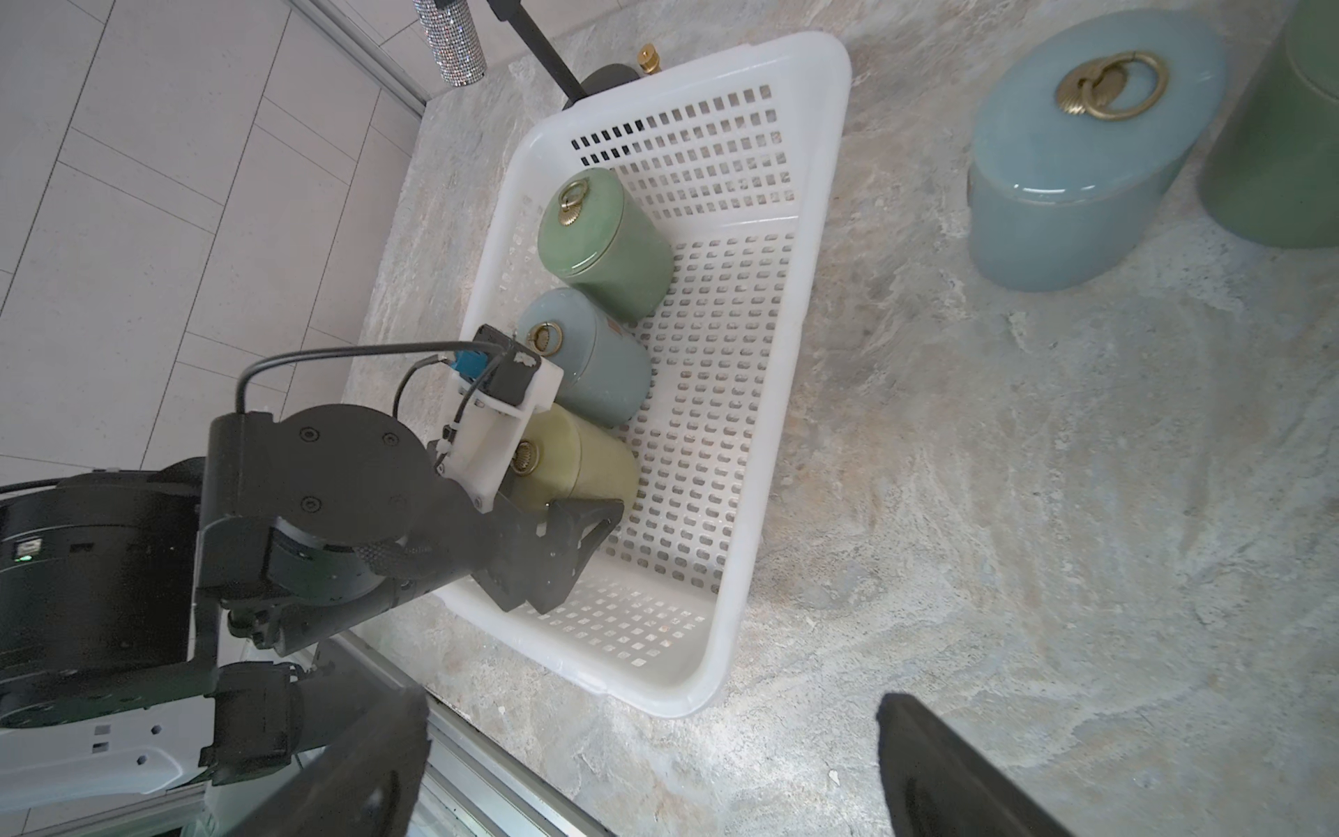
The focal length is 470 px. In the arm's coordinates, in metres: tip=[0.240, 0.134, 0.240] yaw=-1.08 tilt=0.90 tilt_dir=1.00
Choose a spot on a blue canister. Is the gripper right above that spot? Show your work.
Blue canister: pixel (1095, 114)
Where the gripper would land: (854, 631)
Error right in the picture ≈ 0.131 m
Error up in the picture ≈ 0.196 m
Picture right, in the arm's axes = (cos(yaw), sin(yaw)) = (cos(-1.08), sin(-1.08)) = (0.471, -0.882)
Picture up, in the arm's axes = (-sin(yaw), cos(yaw)) = (0.882, 0.471)
Move = error right × picture right + error up × picture up = 0.131 × (0.471, -0.882) + 0.196 × (0.882, 0.471) = (0.235, -0.023) m
Target = tip + move = (0.240, 0.134) + (0.235, -0.023) = (0.475, 0.111) m
Length of the move = √(0.235² + (-0.023)²) = 0.236 m
Lined up (within 0.02 m)? 0.236 ≥ 0.02, so no
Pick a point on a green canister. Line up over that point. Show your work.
Green canister: pixel (607, 251)
Where the gripper would land: (854, 631)
Error right in the picture ≈ -0.123 m
Error up in the picture ≈ 0.237 m
Picture right, in the arm's axes = (cos(yaw), sin(yaw)) = (cos(-1.08), sin(-1.08)) = (0.471, -0.882)
Picture up, in the arm's axes = (-sin(yaw), cos(yaw)) = (0.882, 0.471)
Move = error right × picture right + error up × picture up = -0.123 × (0.471, -0.882) + 0.237 × (0.882, 0.471) = (0.151, 0.220) m
Target = tip + move = (0.240, 0.134) + (0.151, 0.220) = (0.391, 0.354) m
Length of the move = √(0.151² + 0.220²) = 0.267 m
Lined up already (within 0.02 m)? 0.267 ≥ 0.02, so no
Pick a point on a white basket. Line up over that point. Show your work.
White basket: pixel (718, 137)
Where the gripper would land: (854, 631)
Error right in the picture ≈ -0.041 m
Error up in the picture ≈ 0.300 m
Picture right, in the arm's axes = (cos(yaw), sin(yaw)) = (cos(-1.08), sin(-1.08)) = (0.471, -0.882)
Picture up, in the arm's axes = (-sin(yaw), cos(yaw)) = (0.882, 0.471)
Move = error right × picture right + error up × picture up = -0.041 × (0.471, -0.882) + 0.300 × (0.882, 0.471) = (0.245, 0.177) m
Target = tip + move = (0.240, 0.134) + (0.245, 0.177) = (0.485, 0.311) m
Length of the move = √(0.245² + 0.177²) = 0.302 m
Lined up already (within 0.02 m)? 0.302 ≥ 0.02, so no
